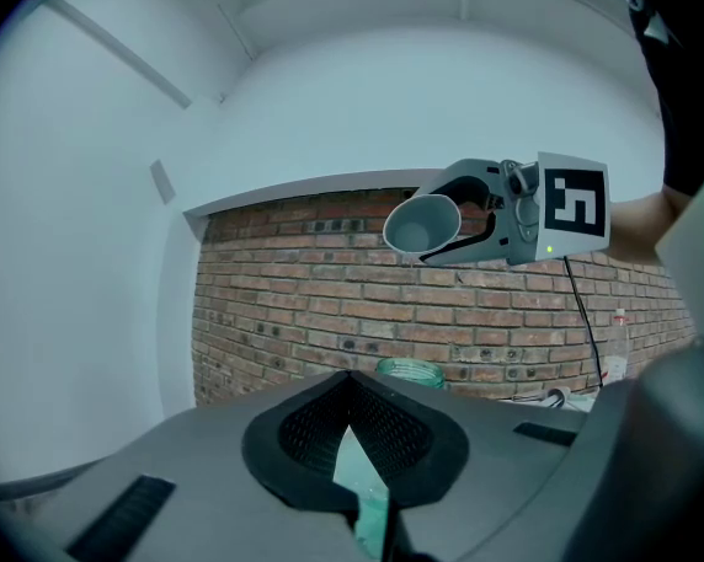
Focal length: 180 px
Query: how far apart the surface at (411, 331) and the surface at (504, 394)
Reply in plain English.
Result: As the crow flies, the surface at (411, 331) to the surface at (504, 394) is 37.5 cm.
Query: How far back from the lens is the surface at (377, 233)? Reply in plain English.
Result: The distance from the camera to the surface at (377, 233) comes out to 60.7 cm.
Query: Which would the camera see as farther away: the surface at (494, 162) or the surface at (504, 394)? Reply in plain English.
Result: Measured from the camera, the farther of the surface at (494, 162) and the surface at (504, 394) is the surface at (504, 394).
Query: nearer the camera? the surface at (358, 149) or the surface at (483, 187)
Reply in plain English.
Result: Depth-wise, of the surface at (358, 149) and the surface at (483, 187), the nearer is the surface at (483, 187).
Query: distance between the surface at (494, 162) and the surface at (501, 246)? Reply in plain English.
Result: The vector from the surface at (494, 162) to the surface at (501, 246) has a length of 8.7 cm.
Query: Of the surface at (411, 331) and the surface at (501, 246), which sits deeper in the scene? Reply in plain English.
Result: Seen from the camera, of the surface at (411, 331) and the surface at (501, 246) the further one is the surface at (411, 331).
